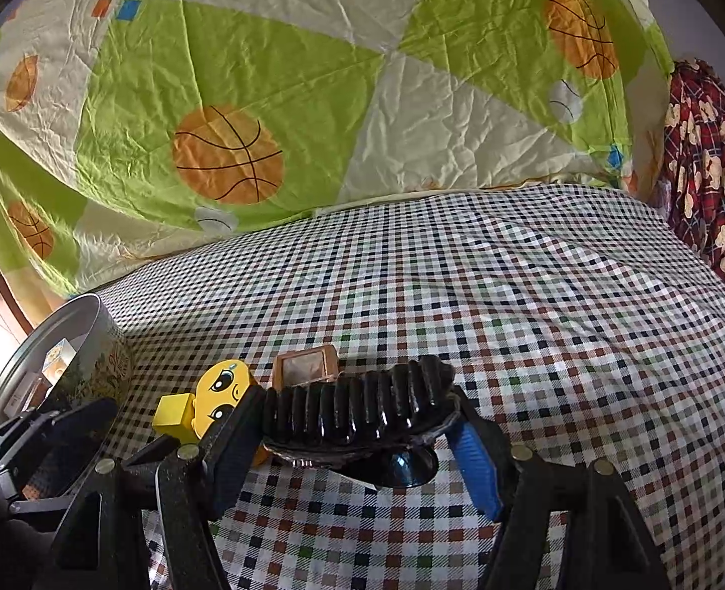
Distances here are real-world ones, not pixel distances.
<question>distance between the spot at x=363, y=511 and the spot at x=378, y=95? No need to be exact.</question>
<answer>approx 40 cm</answer>
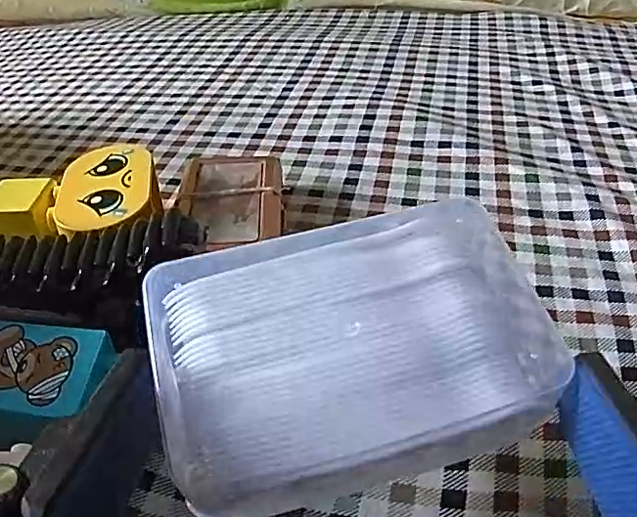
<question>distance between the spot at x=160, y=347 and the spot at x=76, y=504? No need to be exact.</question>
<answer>approx 5 cm</answer>
